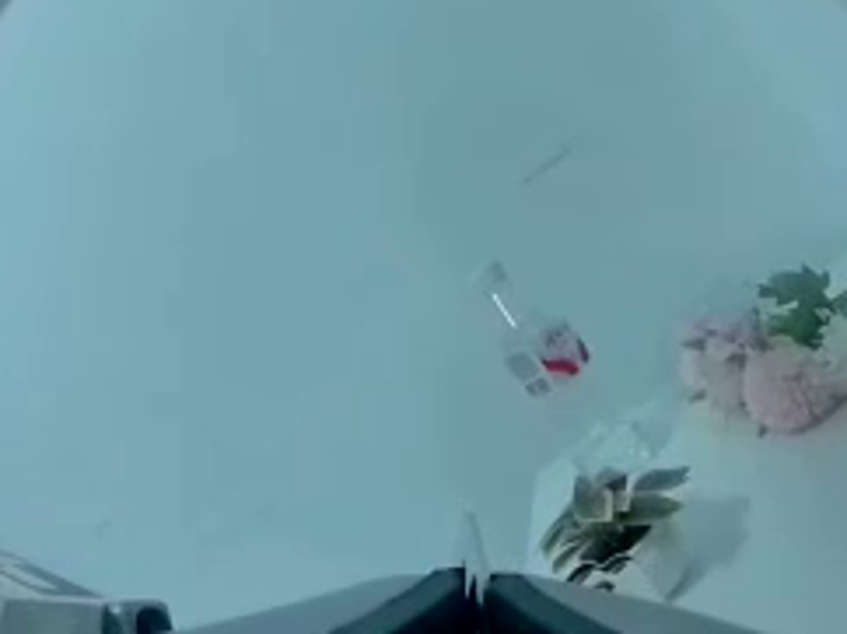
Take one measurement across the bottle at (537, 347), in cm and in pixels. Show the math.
Actual size ~ 11.2 cm
Edge pixels: (480, 290), (572, 381)
Apparent size = sqrt((572 - 480)**2 + (381 - 290)**2) = 129 px
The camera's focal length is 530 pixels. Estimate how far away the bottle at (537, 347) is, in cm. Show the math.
Depth = focal length * actual size / apparent size = 530 * 11.2 / 129 = 46.0 cm
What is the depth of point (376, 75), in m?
0.71
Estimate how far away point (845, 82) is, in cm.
54.4
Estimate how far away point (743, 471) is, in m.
0.34
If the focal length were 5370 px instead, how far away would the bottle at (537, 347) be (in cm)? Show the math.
Depth = focal length * actual size / apparent size = 5370 * 11.2 / 129 = 466.2 cm
